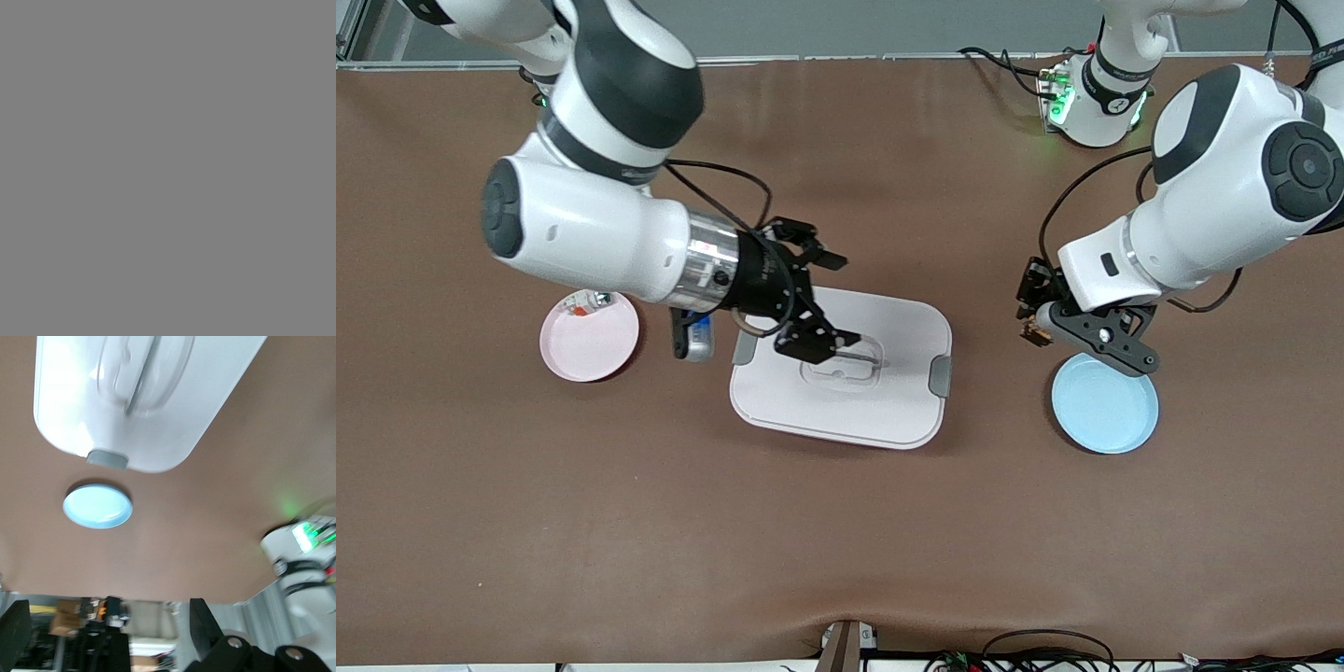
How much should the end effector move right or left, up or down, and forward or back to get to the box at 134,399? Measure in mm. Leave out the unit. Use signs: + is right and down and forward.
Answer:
(20, -175, 210)
